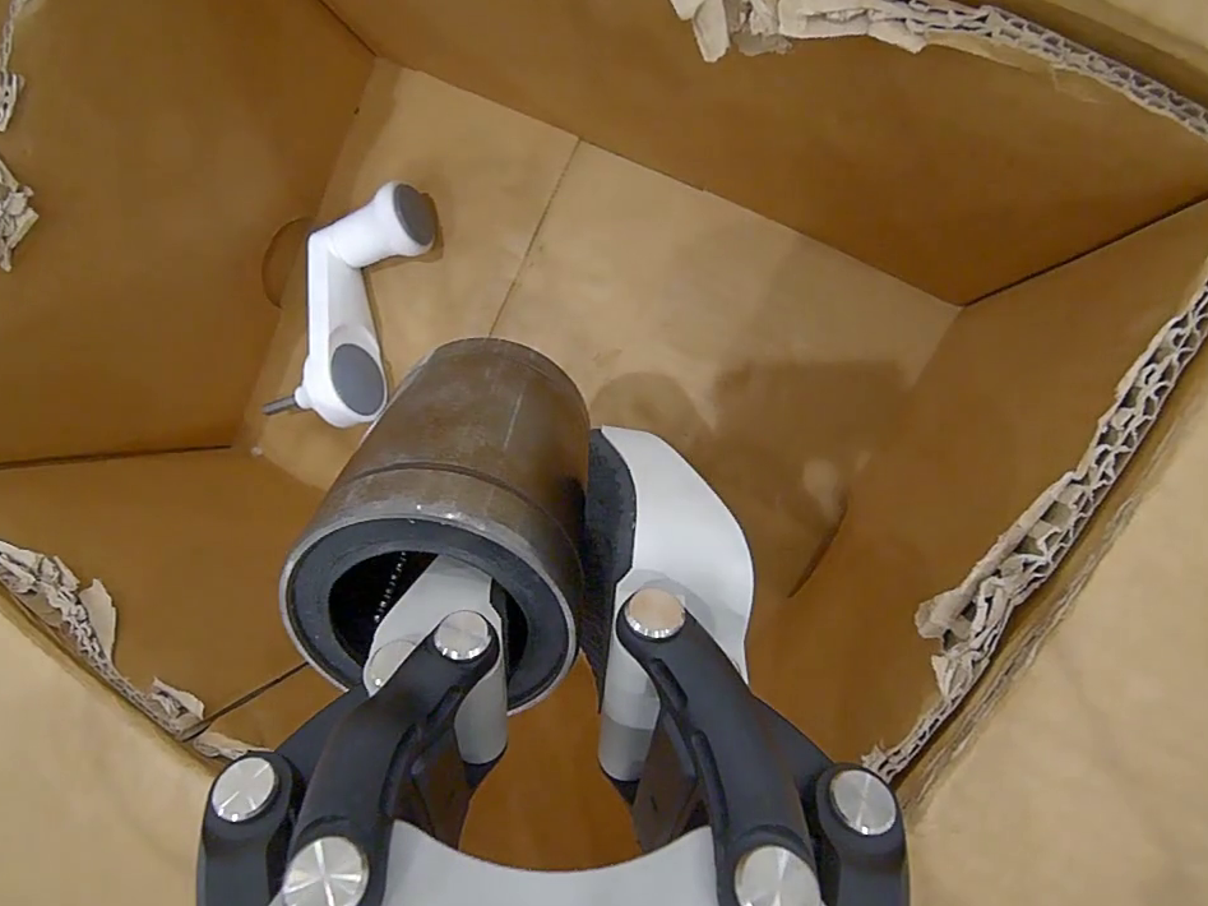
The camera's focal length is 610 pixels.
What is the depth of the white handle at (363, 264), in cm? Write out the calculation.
Real size ≈ 10.7 cm
Opposite edges: (319, 415), (388, 183)
Apparent size = √((388 - 319)² + (415 - 183)²) = 242 px
Depth = focal length × real size / apparent size = 610 × 10.7 / 242 = 27.0 cm
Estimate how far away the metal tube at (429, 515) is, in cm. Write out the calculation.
Real size ≈ 4.4 cm
Opposite edges: (324, 500), (582, 537)
Apparent size = √((582 - 324)² + (537 - 500)²) = 261 px
Depth = focal length × real size / apparent size = 610 × 4.4 / 261 = 10.3 cm
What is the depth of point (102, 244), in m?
0.222
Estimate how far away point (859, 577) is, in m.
0.202
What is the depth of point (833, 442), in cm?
25.2
